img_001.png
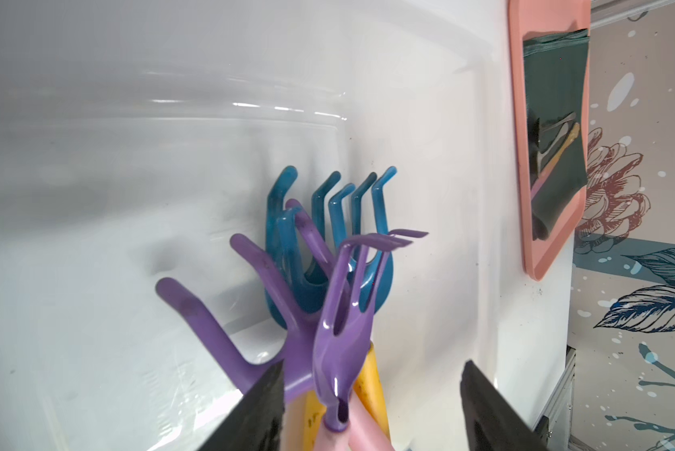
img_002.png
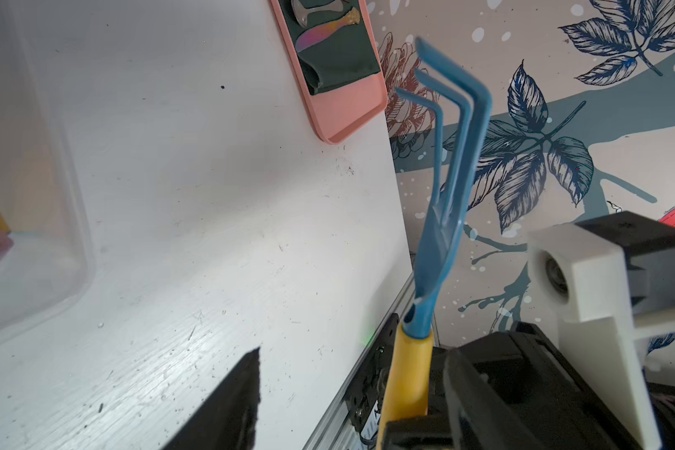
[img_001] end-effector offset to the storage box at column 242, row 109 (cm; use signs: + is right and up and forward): (-6.8, 7.3, 8.7)
